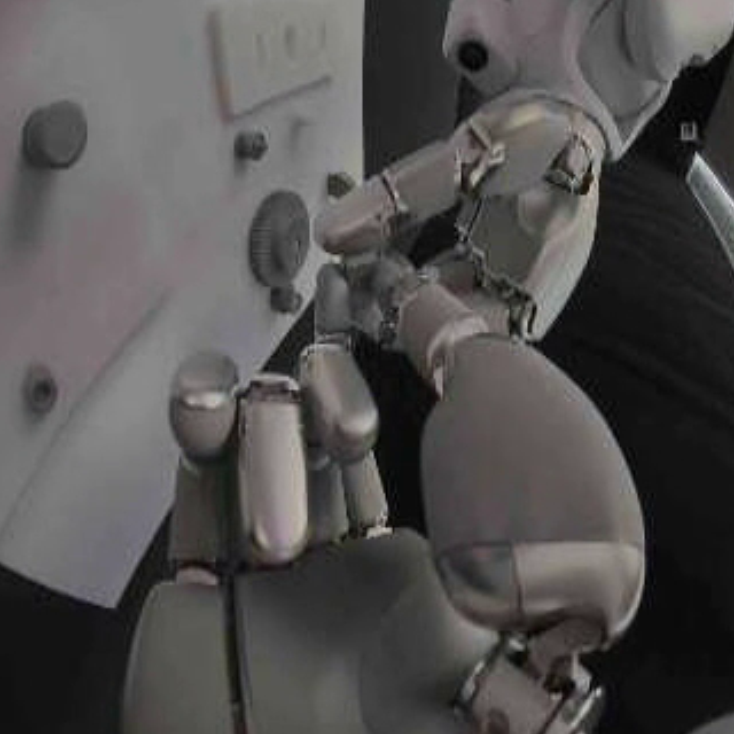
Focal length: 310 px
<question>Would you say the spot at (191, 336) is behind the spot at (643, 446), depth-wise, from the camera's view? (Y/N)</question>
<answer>N.</answer>
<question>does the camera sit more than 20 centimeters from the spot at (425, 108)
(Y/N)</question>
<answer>Y.</answer>
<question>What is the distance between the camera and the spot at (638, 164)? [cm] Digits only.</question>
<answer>133.2</answer>
